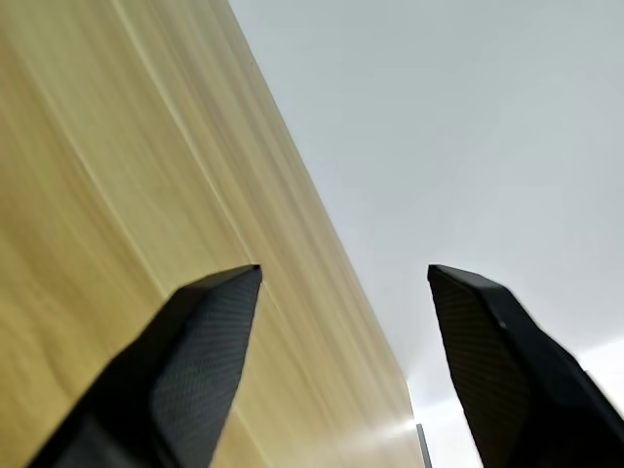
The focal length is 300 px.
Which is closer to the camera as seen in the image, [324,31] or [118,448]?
[118,448]

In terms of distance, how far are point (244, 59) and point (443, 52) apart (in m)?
0.326

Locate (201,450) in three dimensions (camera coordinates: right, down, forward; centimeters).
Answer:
(-2.5, 4.4, 6.6)

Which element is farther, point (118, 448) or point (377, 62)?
point (377, 62)

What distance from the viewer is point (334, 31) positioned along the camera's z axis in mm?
475

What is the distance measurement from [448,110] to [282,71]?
293mm

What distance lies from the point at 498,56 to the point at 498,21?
0.047 meters

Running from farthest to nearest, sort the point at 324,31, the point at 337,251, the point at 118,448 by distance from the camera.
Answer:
the point at 337,251 > the point at 324,31 > the point at 118,448

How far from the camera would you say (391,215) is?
0.592 m

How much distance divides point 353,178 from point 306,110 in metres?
0.148

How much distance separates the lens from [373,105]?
51.3cm

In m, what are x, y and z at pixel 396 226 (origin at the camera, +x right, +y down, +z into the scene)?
(0.165, -0.051, 0.600)

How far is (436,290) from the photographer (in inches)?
3.77

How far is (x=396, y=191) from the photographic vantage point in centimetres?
56.9

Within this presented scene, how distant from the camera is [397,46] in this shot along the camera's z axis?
1.557ft

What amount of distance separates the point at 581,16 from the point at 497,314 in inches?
25.56

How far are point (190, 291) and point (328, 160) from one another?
1.714 feet

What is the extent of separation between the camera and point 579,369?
0.186ft

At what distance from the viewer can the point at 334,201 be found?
0.590 metres

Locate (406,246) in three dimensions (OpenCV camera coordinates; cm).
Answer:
(19.0, -1.2, 61.7)

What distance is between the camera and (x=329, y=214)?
59.9cm

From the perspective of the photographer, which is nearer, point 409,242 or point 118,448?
point 118,448

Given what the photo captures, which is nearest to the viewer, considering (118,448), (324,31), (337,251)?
(118,448)
